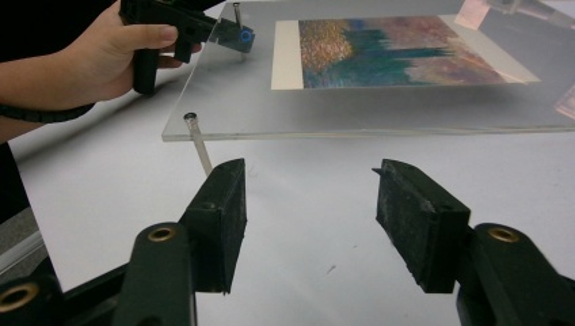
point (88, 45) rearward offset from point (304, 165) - 0.057 meters
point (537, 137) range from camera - 0.198 meters
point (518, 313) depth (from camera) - 0.048 meters
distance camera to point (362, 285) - 0.154 meters
